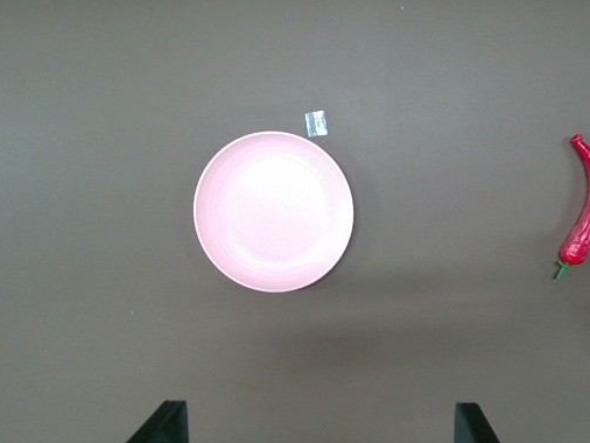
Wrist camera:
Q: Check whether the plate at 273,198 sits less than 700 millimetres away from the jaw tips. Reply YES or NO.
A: YES
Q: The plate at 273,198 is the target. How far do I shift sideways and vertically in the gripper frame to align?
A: left by 88 millimetres; up by 80 millimetres
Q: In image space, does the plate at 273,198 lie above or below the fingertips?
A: above
